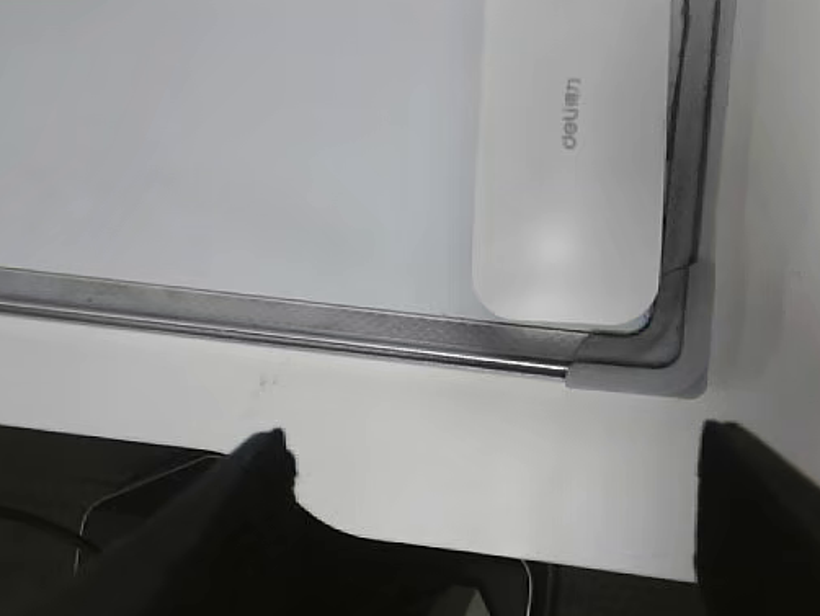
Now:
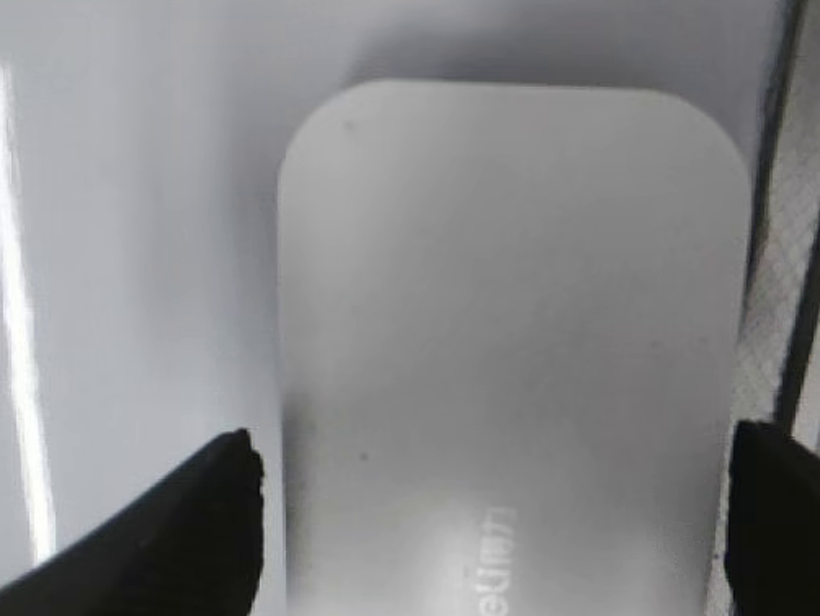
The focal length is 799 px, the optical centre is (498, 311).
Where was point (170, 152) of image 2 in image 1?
[415, 12]
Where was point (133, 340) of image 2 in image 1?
[383, 103]
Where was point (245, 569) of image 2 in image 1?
on the gripper
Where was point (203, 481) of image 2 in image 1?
on the gripper
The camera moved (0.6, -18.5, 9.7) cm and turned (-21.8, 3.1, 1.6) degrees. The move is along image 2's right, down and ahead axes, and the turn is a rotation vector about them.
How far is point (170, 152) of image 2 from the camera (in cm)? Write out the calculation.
In image 1: (415, 12)
Lens distortion: small
Without the rotation = (415, 12) rotated by (21.8, -3.1, -1.6) degrees = (326, -417)
Disparity in y = -417 - 152 = -569 px
Pixels from centre = -417 - 311 = -728 px
Depth = (focal length · move down - pixels from centre · move ahead) / disparity = (799 · (-18.5) - (-728) · 9.7) / (-569) = (-14781.5 - (-7061.6)) / (-569) = -7719.9 / (-569) = 13.6 cm
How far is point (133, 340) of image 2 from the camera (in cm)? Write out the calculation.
In image 1: (383, 103)
Lens distortion: small
Without the rotation = (383, 103) rotated by (21.8, -3.1, -1.6) degrees = (298, -278)
Disparity in y = -278 - 340 = -618 px
Pixels from centre = -278 - 311 = -589 px
Depth = (focal length · move down - pixels from centre · move ahead) / disparity = (799 · (-18.5) - (-589) · 9.7) / (-618) = (-14781.5 - (-5713.3)) / (-618) = -9068.2 / (-618) = 14.7 cm
